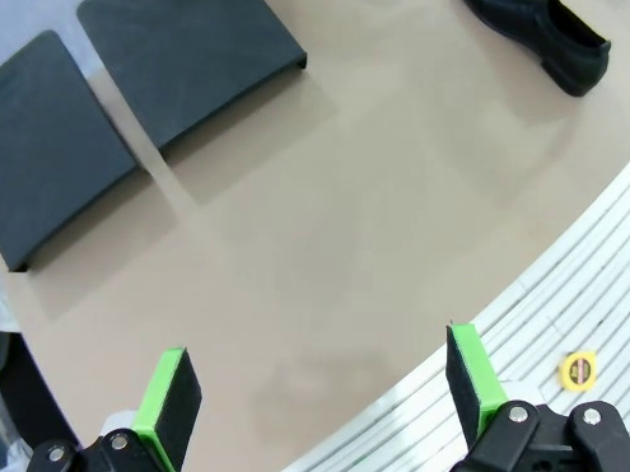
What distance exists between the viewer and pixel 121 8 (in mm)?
509

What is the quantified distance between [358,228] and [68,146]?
0.360m

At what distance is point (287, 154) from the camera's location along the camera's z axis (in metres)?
0.562

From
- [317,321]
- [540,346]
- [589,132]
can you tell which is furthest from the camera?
[540,346]

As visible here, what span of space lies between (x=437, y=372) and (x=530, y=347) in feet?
0.480

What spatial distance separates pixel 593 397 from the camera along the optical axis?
589 mm

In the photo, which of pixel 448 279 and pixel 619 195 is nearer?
pixel 448 279

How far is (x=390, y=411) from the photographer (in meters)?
0.609

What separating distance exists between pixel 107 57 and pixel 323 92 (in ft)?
0.927

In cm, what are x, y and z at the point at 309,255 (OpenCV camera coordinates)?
(-0.6, 2.2, 53.0)

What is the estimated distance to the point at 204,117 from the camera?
51.4cm

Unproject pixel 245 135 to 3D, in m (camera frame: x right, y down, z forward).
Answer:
(-0.089, -0.127, 0.572)

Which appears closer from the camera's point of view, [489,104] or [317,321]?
[317,321]

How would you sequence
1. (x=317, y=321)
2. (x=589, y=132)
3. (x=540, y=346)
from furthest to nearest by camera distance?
(x=540, y=346)
(x=589, y=132)
(x=317, y=321)

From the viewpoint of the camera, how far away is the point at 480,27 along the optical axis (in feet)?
1.969

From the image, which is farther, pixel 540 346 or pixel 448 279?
pixel 540 346

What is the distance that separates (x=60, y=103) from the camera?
0.492 m

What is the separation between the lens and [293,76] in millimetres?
590

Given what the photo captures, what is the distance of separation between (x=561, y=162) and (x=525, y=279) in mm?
190

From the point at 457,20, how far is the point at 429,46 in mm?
71

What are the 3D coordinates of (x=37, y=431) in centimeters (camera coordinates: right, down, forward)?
(-72.7, 52.3, 98.9)

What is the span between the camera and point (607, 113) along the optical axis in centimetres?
55.7

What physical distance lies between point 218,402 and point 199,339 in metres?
0.076
